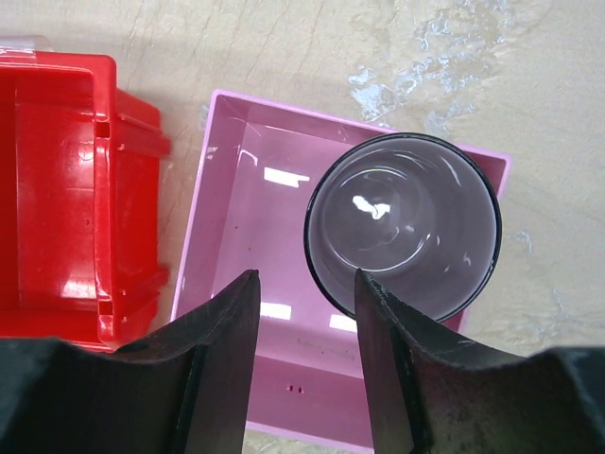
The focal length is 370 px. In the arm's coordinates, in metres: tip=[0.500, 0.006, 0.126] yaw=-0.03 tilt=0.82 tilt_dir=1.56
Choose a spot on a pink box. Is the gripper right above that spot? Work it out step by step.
Pink box: pixel (267, 151)
Where the gripper would land: (307, 270)
Error right in the image ≈ -0.028 m
Error up in the image ≈ 0.067 m
Image right, in the arm's axes = (cos(yaw), sin(yaw)) = (cos(-0.03), sin(-0.03)) = (1.000, -0.030)
Image up, in the arm's axes = (-sin(yaw), cos(yaw)) = (0.030, 1.000)
Move = error right × image right + error up × image up = -0.028 × (1.000, -0.030) + 0.067 × (0.030, 1.000) = (-0.026, 0.068) m
Goal = tip + move = (0.500, 0.006) + (-0.026, 0.068) = (0.474, 0.074) m
Length of the move = √((-0.026)² + 0.068²) = 0.073 m
Lined up (within 0.02 m)? 0.073 ≥ 0.02, so no
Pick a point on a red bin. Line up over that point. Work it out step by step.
Red bin: pixel (82, 144)
Where the gripper would land: (307, 270)
Error right in the image ≈ -0.156 m
Error up in the image ≈ 0.072 m
Image right, in the arm's axes = (cos(yaw), sin(yaw)) = (cos(-0.03), sin(-0.03)) = (1.000, -0.030)
Image up, in the arm's axes = (-sin(yaw), cos(yaw)) = (0.030, 1.000)
Move = error right × image right + error up × image up = -0.156 × (1.000, -0.030) + 0.072 × (0.030, 1.000) = (-0.154, 0.077) m
Goal = tip + move = (0.500, 0.006) + (-0.154, 0.077) = (0.346, 0.083) m
Length of the move = √((-0.154)² + 0.077²) = 0.172 m
Lined up before the move (within 0.02 m)? 0.172 ≥ 0.02, so no
